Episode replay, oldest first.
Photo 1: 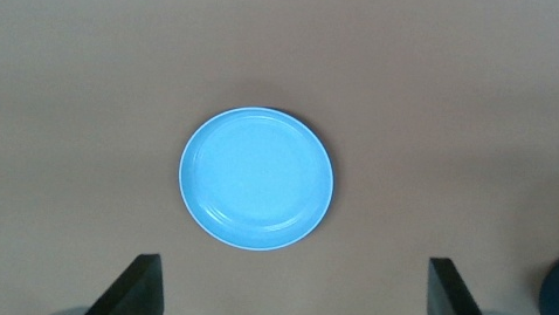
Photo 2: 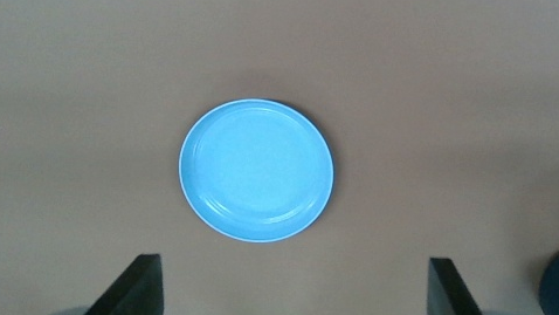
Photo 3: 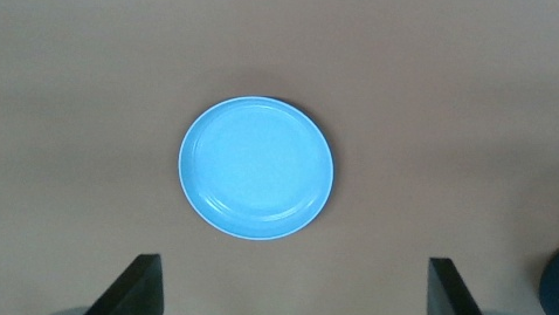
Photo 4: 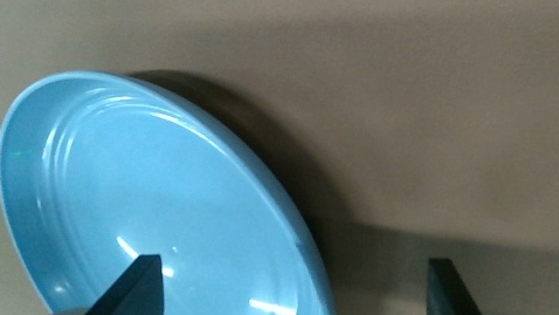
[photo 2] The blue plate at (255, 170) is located 44.6 cm from the end effector's fingertips.
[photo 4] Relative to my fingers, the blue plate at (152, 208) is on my left.
